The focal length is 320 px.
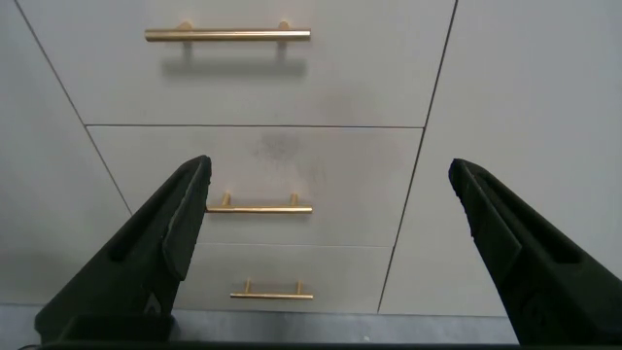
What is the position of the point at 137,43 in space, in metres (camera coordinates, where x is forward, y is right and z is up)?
(0.294, -0.160, 0.124)

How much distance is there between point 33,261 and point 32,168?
0.293 m

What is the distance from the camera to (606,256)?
0.564 metres

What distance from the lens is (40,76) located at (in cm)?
31.4

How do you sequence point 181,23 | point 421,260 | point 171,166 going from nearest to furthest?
1. point 181,23
2. point 171,166
3. point 421,260

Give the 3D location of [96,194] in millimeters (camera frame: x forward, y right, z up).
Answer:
(440, -296, -26)

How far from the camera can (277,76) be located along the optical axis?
1.047 feet

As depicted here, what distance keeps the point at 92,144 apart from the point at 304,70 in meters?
0.269

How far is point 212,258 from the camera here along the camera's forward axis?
554 millimetres

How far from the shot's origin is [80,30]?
0.285 meters

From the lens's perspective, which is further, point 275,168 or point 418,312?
point 418,312

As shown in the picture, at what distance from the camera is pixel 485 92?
33.1 centimetres

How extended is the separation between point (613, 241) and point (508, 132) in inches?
14.44

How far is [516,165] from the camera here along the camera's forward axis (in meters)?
0.405

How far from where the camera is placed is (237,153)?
38.9cm

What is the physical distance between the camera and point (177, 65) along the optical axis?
0.310 m

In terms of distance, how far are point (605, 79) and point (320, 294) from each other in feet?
1.799

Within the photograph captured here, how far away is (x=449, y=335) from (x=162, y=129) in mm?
680

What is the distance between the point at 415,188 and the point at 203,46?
1.024ft

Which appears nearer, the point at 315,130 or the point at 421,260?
the point at 315,130

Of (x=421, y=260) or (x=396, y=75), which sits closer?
(x=396, y=75)

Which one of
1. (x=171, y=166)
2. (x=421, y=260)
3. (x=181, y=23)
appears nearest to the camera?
(x=181, y=23)

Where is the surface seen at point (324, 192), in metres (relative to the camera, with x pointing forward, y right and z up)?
(0.438, 0.021, -0.022)
